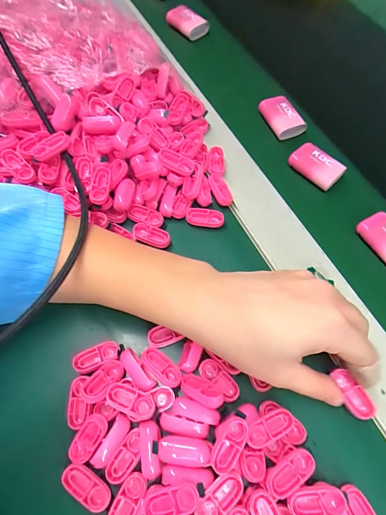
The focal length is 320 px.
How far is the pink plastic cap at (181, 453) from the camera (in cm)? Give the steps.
Edges: (158, 448), (210, 454)
Real size ≈ 3.4 cm
Size in the image = √((210 − 158)² + (454 − 448)²) = 52 px
Depth = focal length × real size / size in the image = 320 × 3.4 / 52 = 20.9 cm
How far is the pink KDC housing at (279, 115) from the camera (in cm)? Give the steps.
Edges: (268, 98), (295, 136)
Real size ≈ 5.3 cm
Size in the image = √((295 − 268)² + (136 − 98)²) = 47 px
Depth = focal length × real size / size in the image = 320 × 5.3 / 47 = 36.1 cm
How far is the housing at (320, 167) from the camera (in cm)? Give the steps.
Edges: (294, 150), (337, 181)
Real size ≈ 5.3 cm
Size in the image = √((337 − 294)² + (181 − 150)²) = 53 px
Depth = focal length × real size / size in the image = 320 × 5.3 / 53 = 32.0 cm
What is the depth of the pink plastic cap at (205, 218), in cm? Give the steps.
Edges: (185, 215), (224, 220)
Real size ≈ 3.6 cm
Size in the image = √((224 − 185)² + (220 − 215)²) = 39 px
Depth = focal length × real size / size in the image = 320 × 3.6 / 39 = 29.5 cm
